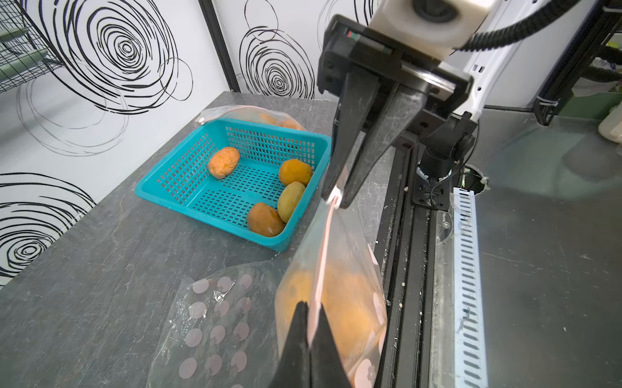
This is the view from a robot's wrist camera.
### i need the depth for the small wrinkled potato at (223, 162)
54.2 centimeters

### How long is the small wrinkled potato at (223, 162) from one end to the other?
8.6 centimeters

